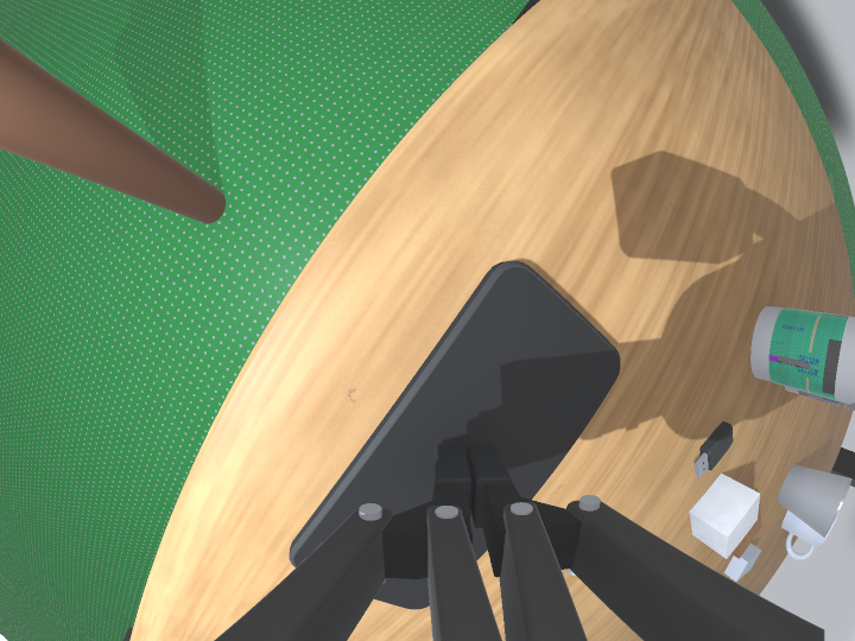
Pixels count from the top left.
Quick check: the block at column 739, row 564 or the bottle at column 803, row 351, which is closer to the claw? Answer: The bottle
Say the move that gets the fingers lined up with the block at column 724, row 514. Round it. Answer: Right: 18 cm, down: 8 cm
How far are the fingers' ends from the plug at column 714, row 449? Round it. Answer: About 16 cm
